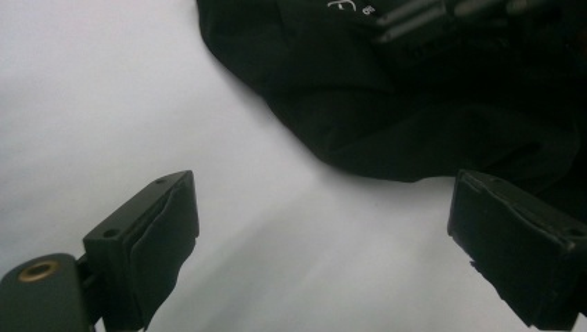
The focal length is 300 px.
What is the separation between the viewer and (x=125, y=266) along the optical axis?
0.202 feet

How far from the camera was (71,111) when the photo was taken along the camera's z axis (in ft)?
0.529

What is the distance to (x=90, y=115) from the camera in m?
0.162

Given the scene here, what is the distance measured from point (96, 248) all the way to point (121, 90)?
0.141m

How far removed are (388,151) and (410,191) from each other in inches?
1.22

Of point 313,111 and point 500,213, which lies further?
point 313,111

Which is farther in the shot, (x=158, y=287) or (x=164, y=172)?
(x=164, y=172)

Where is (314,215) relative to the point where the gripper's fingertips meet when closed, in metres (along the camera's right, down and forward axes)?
(0.001, 0.017, 0.036)

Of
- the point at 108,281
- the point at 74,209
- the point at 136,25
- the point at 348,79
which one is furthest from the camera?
the point at 136,25

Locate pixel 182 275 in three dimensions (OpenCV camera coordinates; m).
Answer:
(-0.048, 0.047, 0.127)

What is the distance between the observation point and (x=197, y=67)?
0.625 feet

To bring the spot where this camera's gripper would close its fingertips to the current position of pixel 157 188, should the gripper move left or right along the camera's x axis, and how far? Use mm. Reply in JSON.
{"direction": "left", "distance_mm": 47}

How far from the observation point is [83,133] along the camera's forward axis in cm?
15.6

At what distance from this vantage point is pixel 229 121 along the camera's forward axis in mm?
172

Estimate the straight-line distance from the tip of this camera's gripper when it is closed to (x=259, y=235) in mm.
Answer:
45

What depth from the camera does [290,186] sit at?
0.156 m

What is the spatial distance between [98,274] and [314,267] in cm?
9.3

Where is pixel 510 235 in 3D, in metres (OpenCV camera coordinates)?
(0.052, 0.017, 0.071)

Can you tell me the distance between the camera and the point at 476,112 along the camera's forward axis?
162 mm

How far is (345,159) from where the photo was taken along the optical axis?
0.150m

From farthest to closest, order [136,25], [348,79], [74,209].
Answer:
[136,25]
[348,79]
[74,209]

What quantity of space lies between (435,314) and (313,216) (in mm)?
69

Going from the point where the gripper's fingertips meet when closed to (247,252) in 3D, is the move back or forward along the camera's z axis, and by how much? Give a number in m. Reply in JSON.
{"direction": "forward", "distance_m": 0.023}

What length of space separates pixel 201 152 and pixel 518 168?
0.167 meters

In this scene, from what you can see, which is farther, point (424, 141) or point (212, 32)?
point (212, 32)

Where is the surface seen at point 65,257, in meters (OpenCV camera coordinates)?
(-0.048, 0.019, 0.062)

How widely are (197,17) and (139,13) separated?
0.130 ft
